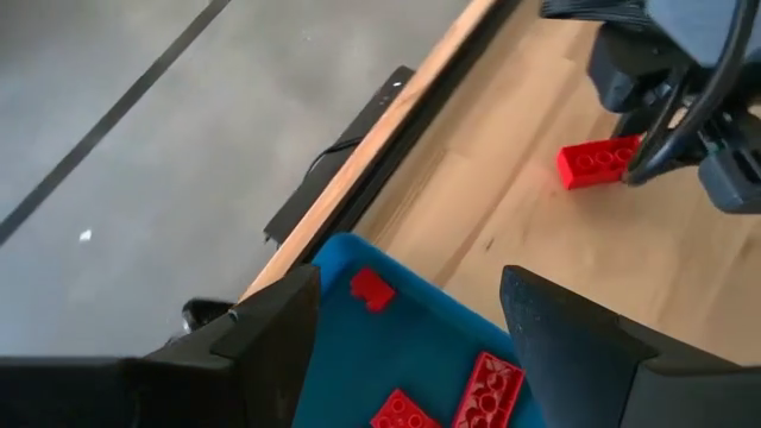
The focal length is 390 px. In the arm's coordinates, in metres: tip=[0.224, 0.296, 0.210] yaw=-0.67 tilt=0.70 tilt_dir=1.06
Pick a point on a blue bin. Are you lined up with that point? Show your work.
Blue bin: at (408, 348)
Where the gripper would land if lowered straight down: (432, 329)
Error right in the picture ≈ -0.020 m
Error up in the picture ≈ -0.016 m
Picture right, in the arm's axes = (cos(yaw), sin(yaw)) = (cos(-0.67), sin(-0.67)) = (0.784, -0.621)
Picture up, in the arm's axes = (-sin(yaw), cos(yaw)) = (0.621, 0.784)
Move = error right * picture right + error up * picture up = -0.020 * (0.784, -0.621) + (-0.016) * (0.621, 0.784) = (-0.026, 0.000) m
Target = tip + move = (0.224, 0.296) + (-0.026, 0.000) = (0.198, 0.296) m
Distance to move = sqrt((-0.026)^2 + 0.000^2) = 0.026 m
Lined up (within 0.02 m)? 0.026 >= 0.02, so no
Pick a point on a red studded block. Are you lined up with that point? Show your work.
Red studded block: at (371, 289)
Where the gripper would land if lowered straight down: (432, 329)
Error right in the picture ≈ -0.045 m
Error up in the picture ≈ 0.027 m
Picture right, in the arm's axes = (cos(yaw), sin(yaw)) = (cos(-0.67), sin(-0.67)) = (0.784, -0.621)
Picture up, in the arm's axes = (-sin(yaw), cos(yaw)) = (0.621, 0.784)
Move = error right * picture right + error up * picture up = -0.045 * (0.784, -0.621) + 0.027 * (0.621, 0.784) = (-0.019, 0.049) m
Target = tip + move = (0.224, 0.296) + (-0.019, 0.049) = (0.205, 0.345) m
Distance to move = sqrt((-0.019)^2 + 0.049^2) = 0.053 m
Lined up (within 0.02 m)? 0.053 >= 0.02, so no
